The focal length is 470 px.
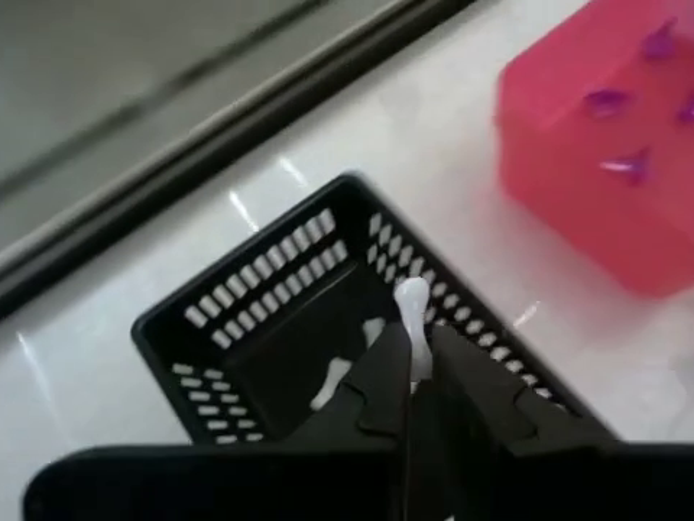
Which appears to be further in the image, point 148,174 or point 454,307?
point 148,174

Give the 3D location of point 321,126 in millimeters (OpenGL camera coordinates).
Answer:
(-15, 81, -287)

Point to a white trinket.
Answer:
(409, 303)

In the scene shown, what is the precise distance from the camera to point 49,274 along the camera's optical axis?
0.26 metres

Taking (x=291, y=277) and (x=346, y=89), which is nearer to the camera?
(x=291, y=277)

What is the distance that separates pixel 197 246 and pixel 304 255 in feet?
0.26

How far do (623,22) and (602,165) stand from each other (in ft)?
0.26

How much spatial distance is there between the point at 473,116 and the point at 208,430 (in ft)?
0.72

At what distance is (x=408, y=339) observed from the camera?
9.6 centimetres

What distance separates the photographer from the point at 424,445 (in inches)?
7.95

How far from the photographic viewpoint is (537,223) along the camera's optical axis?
0.24 m

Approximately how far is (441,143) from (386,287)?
9.6cm

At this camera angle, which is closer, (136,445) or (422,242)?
(422,242)

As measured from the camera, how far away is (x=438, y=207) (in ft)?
0.83

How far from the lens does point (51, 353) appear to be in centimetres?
24.8

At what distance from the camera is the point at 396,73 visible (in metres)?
0.30

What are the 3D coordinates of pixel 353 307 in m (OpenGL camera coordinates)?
(0.004, -0.023, -0.231)

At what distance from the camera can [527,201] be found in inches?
9.33
